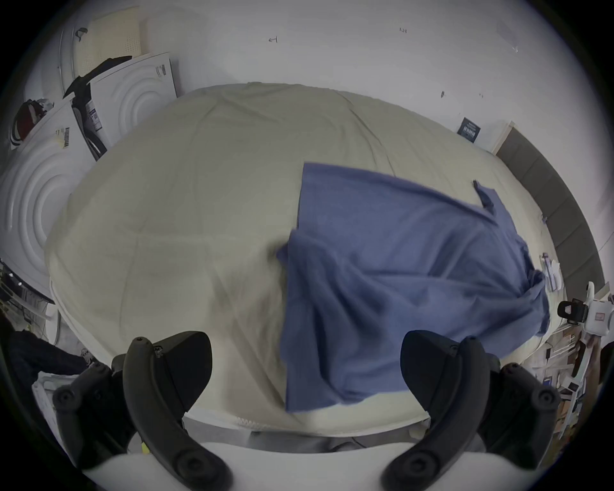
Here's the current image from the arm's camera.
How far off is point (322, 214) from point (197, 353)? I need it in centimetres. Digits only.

19.9

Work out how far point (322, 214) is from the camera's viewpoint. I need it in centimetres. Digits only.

22.8

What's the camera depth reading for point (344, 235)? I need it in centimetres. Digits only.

21.6

